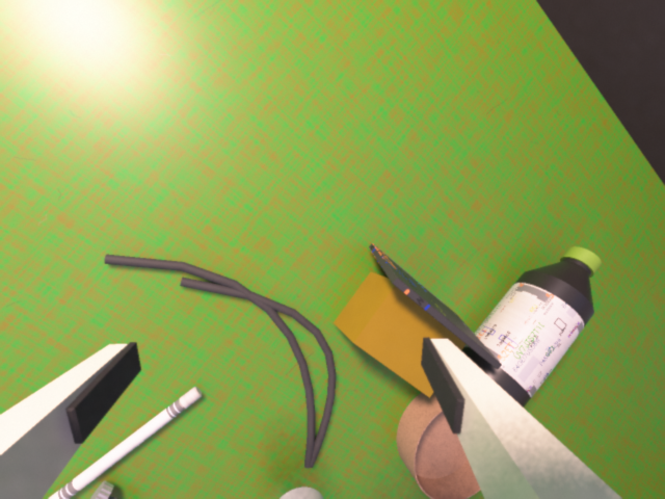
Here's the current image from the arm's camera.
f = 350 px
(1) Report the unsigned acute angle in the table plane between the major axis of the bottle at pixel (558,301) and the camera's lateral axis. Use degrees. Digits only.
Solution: 46
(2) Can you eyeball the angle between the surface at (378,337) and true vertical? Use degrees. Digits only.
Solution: 90
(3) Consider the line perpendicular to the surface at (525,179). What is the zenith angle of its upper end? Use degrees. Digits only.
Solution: 0
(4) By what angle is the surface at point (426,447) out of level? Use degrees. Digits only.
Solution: 0
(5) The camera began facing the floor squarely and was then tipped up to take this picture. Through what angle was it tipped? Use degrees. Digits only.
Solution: 18
